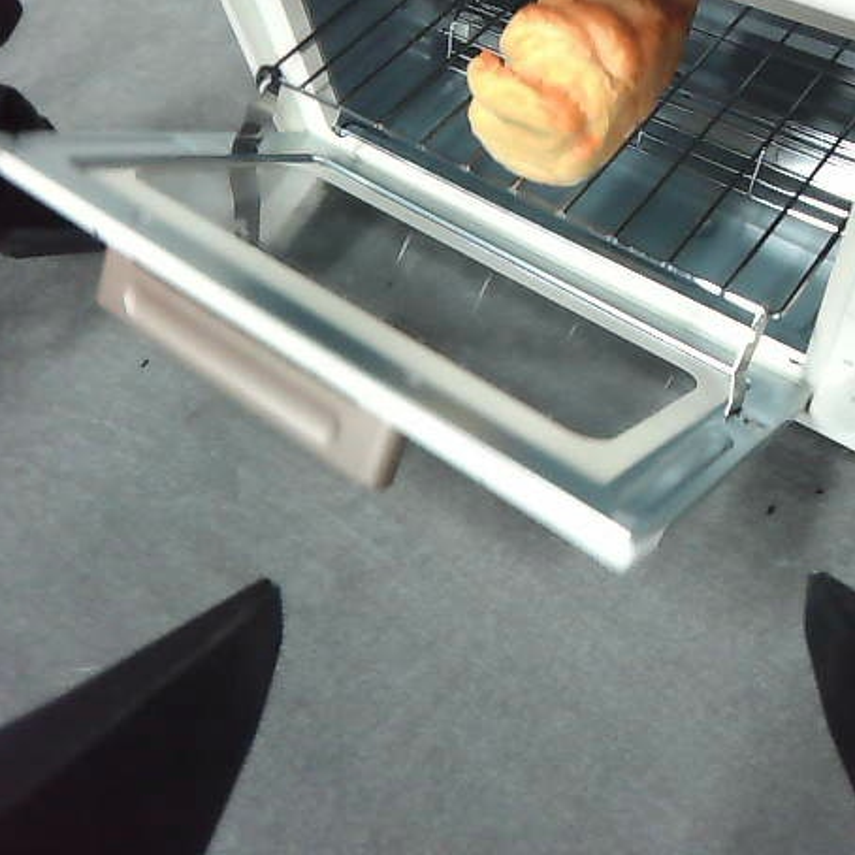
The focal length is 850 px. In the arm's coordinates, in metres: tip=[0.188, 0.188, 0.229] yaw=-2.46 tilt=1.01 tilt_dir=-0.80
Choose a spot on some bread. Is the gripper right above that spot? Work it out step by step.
Bread: at (575, 64)
Where the gripper would land: (625, 849)
Error right in the image ≈ 0.002 m
Error up in the image ≈ 0.234 m
Image right, in the arm's axes = (cos(yaw), sin(yaw)) = (cos(-2.46), sin(-2.46)) = (-0.777, -0.630)
Image up, in the arm's axes = (-sin(yaw), cos(yaw)) = (0.630, -0.777)
Move = error right × image right + error up × image up = 0.002 × (-0.777, -0.630) + 0.234 × (0.630, -0.777) = (0.146, -0.183) m
New position = tip + move = (0.188, 0.188) + (0.146, -0.183) = (0.334, 0.005) m
Distance to move = √(0.146² + (-0.183)²) = 0.234 m
Lined up (within 0.02 m)? 0.234 ≥ 0.02, so no
